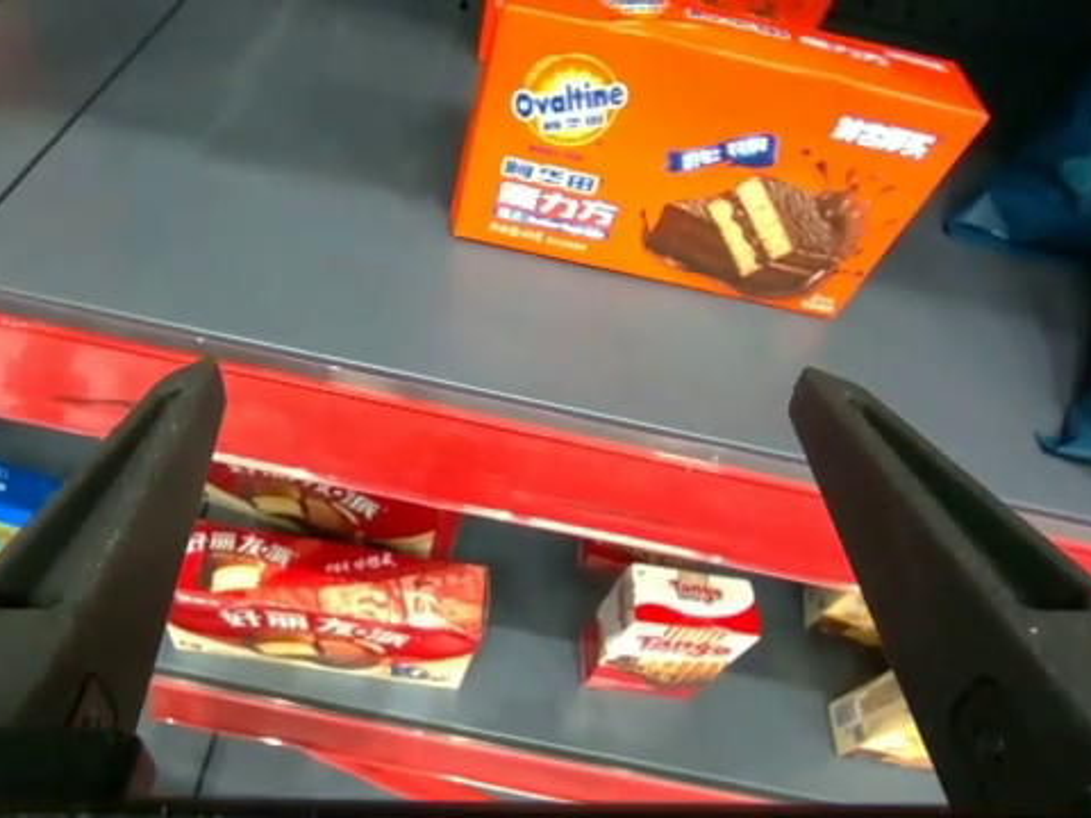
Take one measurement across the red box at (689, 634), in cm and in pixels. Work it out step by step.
Actual size ≈ 12.9 cm
Opposite edges: (589, 622), (756, 642)
Apparent size = √((756 − 589)² + (642 − 622)²) = 168 px
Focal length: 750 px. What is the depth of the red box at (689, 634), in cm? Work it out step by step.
Depth = focal length × actual size ÷ apparent size = 750 × 12.9 ÷ 168 = 57.6 cm
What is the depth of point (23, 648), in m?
0.070
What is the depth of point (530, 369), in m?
0.280
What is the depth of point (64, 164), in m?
0.310
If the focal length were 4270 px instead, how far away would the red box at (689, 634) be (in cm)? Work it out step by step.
Depth = focal length × actual size ÷ apparent size = 4270 × 12.9 ÷ 168 = 327.9 cm
